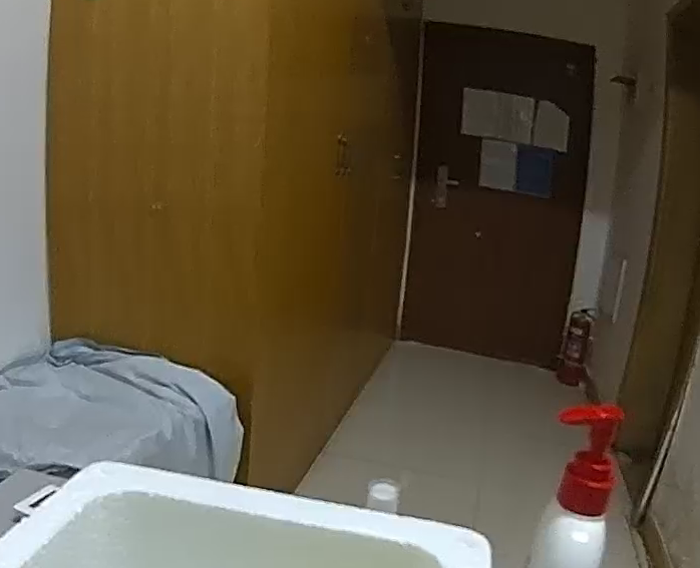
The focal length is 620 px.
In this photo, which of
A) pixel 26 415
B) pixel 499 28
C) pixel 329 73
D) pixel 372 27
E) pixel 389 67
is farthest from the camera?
pixel 499 28

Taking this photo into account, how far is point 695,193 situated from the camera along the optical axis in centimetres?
237.6

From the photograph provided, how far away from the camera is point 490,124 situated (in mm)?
3639

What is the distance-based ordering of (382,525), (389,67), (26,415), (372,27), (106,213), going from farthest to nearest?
1. (389,67)
2. (372,27)
3. (106,213)
4. (26,415)
5. (382,525)

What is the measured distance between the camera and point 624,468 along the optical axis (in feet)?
8.028

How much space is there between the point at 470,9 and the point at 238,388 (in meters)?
3.100

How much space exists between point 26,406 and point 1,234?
0.431 m

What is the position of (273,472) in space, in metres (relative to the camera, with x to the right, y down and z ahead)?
(-0.217, 0.536, 1.686)

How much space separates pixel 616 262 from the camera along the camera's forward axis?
318.8 cm

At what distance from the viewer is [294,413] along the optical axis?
1.829 meters

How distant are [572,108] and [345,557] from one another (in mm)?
3768

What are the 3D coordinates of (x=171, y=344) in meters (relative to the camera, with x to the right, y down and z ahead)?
(-0.431, 0.140, 1.451)

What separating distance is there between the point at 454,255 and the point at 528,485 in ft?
6.082

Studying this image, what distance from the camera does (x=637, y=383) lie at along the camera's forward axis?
101.83 inches

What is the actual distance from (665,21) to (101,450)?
2.869 meters

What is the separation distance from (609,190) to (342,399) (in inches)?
87.33

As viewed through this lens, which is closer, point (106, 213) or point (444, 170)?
point (106, 213)

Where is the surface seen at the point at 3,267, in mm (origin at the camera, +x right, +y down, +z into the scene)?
(-820, -79, 1324)

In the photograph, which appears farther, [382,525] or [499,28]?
[499,28]

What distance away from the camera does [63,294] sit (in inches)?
59.02

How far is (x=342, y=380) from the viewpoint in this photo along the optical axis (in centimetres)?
244.4

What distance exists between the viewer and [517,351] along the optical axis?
3806 mm
